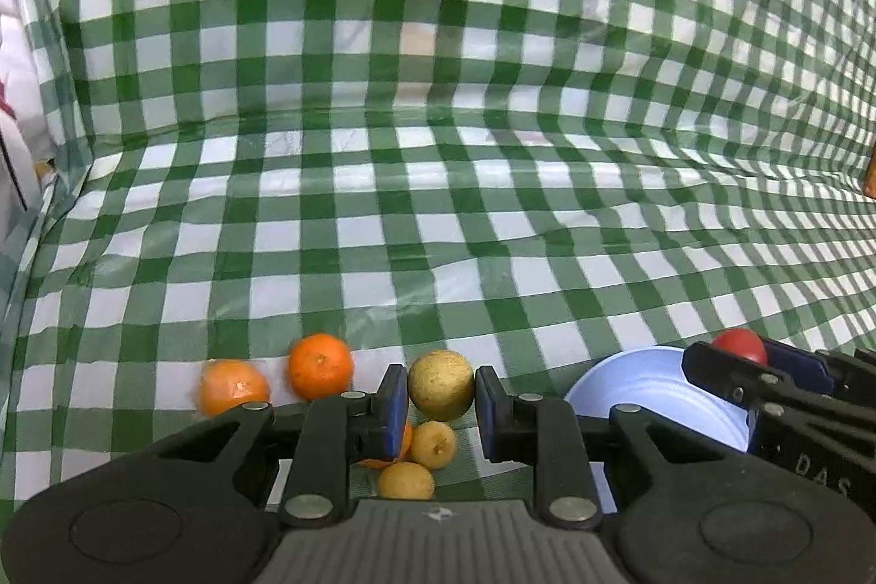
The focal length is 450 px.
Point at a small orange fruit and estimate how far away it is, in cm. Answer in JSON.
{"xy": [320, 361], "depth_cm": 23.5}
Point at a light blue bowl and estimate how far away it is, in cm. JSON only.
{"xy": [648, 377], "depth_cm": 27.6}
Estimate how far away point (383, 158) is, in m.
0.396
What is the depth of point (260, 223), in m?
0.323
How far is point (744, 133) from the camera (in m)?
0.537
